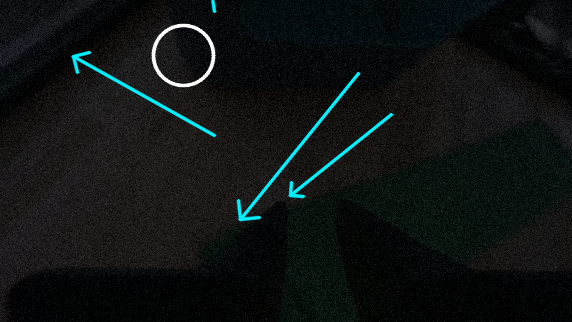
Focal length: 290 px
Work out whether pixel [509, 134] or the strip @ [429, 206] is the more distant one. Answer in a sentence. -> Pixel [509, 134] is further away.
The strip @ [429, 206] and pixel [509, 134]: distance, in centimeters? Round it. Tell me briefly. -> About 18 cm, straight-line.
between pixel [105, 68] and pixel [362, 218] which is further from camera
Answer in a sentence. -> It would be pixel [105, 68].
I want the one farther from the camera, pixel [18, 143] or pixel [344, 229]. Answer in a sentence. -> Pixel [18, 143] sits farther back.
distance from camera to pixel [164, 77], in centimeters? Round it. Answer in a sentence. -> The depth is 25 cm.
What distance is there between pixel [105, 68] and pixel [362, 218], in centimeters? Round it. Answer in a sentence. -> That's roughly 25 cm.
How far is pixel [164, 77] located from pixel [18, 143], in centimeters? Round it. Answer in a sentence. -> I'd say 11 cm.
